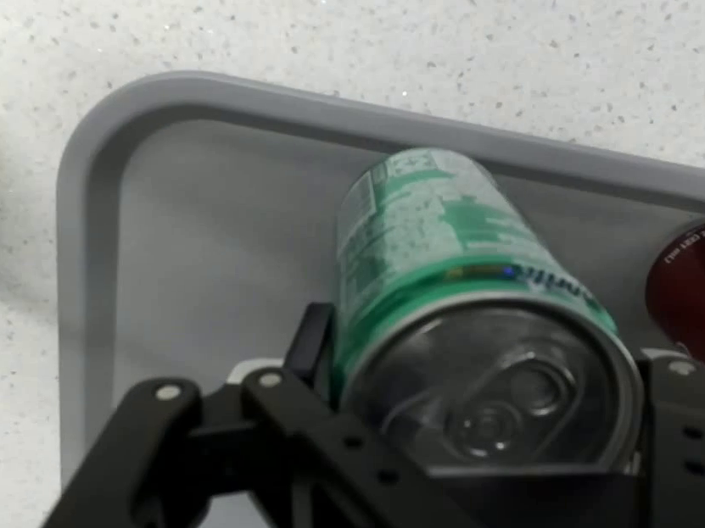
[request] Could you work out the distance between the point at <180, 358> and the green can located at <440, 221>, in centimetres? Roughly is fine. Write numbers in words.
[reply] Eighteen centimetres.
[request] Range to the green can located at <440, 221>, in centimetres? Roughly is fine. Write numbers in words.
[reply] Fourteen centimetres.
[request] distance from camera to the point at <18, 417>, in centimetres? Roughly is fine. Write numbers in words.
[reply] Thirty-one centimetres.
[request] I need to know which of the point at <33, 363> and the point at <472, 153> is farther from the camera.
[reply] The point at <33, 363>.
